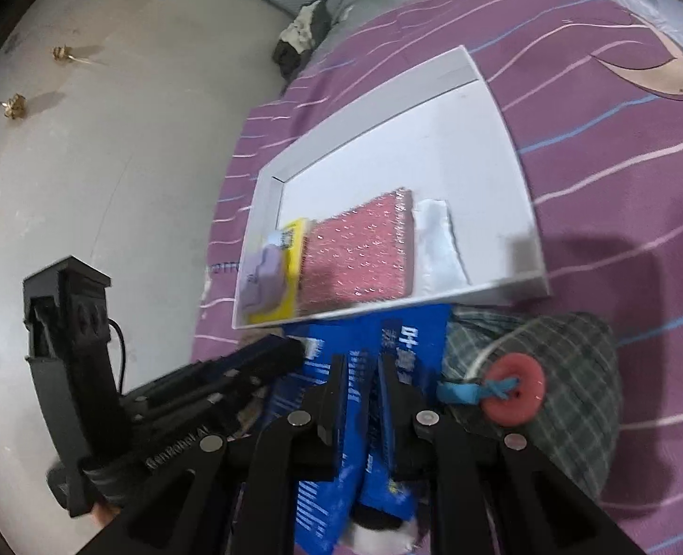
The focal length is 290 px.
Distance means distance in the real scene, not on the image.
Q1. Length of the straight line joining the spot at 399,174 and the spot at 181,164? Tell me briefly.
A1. 51.4cm

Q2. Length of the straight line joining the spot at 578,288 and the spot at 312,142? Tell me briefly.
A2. 27.3cm

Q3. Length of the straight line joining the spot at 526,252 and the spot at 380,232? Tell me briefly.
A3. 9.7cm

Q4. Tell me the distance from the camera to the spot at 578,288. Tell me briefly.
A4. Close to 10.7cm.

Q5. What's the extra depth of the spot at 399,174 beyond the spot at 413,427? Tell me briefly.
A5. Around 14.3cm deeper.

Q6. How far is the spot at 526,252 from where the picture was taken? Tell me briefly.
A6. The depth is 13.0cm.

